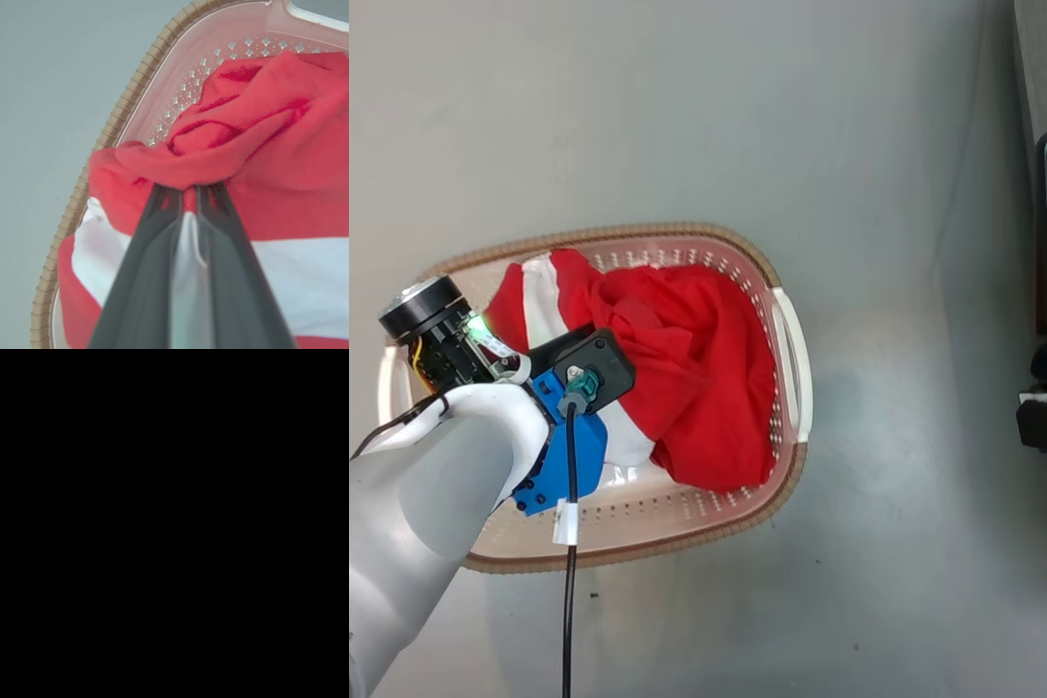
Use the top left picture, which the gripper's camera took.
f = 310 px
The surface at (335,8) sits 31 cm from the camera.
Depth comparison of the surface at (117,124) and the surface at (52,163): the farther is the surface at (52,163).
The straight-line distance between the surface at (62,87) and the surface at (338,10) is 34 cm.
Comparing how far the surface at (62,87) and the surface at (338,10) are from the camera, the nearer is the surface at (338,10).
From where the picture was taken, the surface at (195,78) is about 24 cm away.
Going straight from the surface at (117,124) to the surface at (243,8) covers 11 cm.
